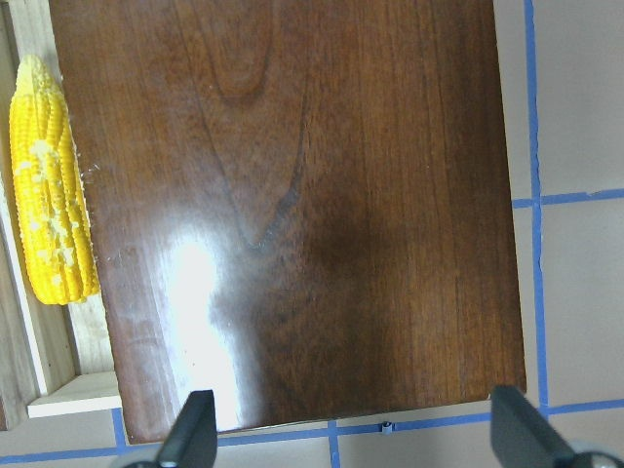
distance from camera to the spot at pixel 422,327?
around 28.5 centimetres
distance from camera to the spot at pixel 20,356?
around 34.2 centimetres
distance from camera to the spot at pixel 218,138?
around 26.9 centimetres
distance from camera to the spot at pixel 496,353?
around 28.8 centimetres
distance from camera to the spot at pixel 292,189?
around 27.3 centimetres
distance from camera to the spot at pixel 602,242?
around 49.5 centimetres
